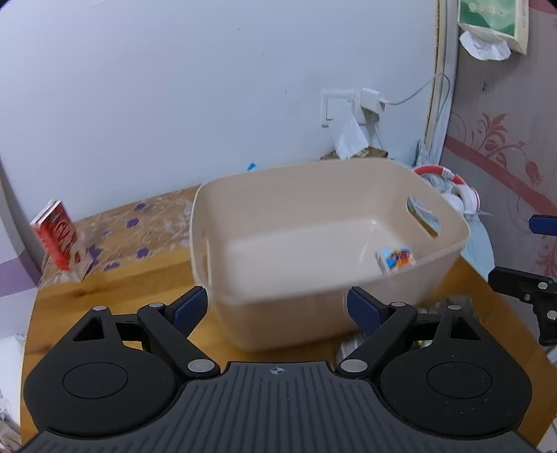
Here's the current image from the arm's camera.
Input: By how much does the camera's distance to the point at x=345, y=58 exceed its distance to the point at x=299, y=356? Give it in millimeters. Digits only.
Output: 232
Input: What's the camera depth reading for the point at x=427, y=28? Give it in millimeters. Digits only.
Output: 474
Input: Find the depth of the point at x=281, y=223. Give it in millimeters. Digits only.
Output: 400
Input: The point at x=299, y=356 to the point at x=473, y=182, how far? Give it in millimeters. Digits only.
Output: 709
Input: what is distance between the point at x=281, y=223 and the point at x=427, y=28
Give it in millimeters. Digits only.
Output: 699
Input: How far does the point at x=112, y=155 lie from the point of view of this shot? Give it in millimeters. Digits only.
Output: 452
